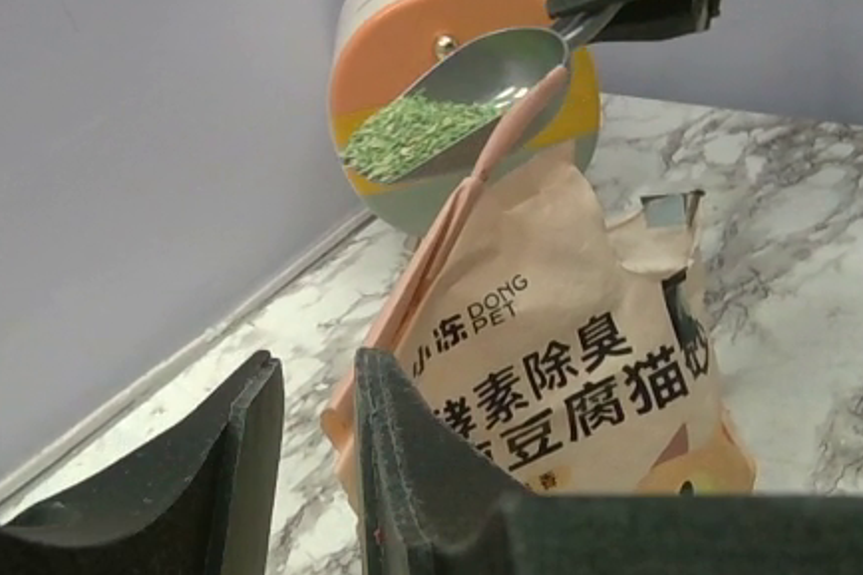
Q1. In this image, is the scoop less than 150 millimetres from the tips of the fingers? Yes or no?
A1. No.

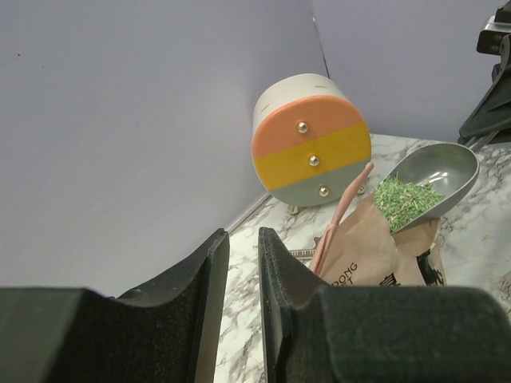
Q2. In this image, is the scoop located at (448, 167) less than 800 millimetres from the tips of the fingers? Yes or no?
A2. Yes.

